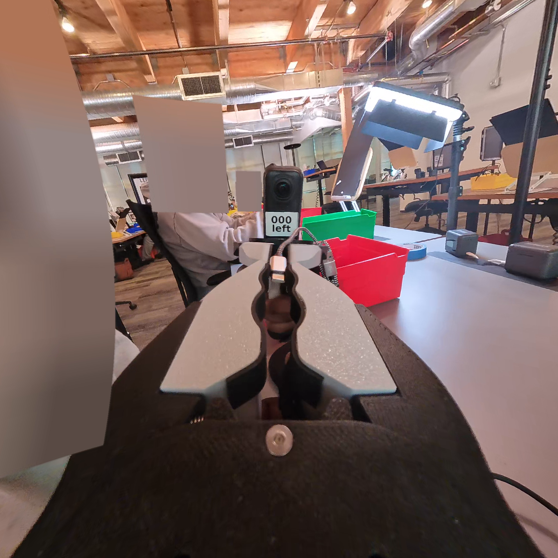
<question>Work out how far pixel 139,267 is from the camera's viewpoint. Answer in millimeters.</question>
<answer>4699 millimeters</answer>
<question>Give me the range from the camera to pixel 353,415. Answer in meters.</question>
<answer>0.062 meters</answer>
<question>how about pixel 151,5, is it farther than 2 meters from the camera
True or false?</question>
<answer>true</answer>
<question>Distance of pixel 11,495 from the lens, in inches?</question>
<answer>5.4 inches</answer>
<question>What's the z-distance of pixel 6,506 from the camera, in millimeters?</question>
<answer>133 millimeters</answer>
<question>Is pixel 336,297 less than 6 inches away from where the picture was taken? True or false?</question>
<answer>true</answer>
